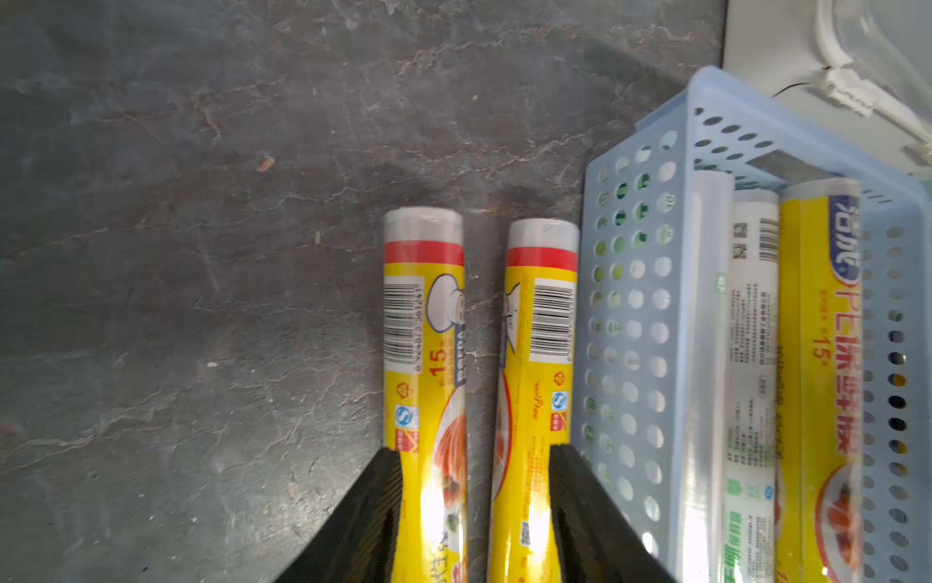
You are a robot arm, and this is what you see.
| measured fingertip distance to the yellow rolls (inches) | 2.1 |
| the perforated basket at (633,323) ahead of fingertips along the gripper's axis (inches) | 3.0 |
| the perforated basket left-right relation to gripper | right |
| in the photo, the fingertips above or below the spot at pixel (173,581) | above |
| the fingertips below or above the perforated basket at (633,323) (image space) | below |
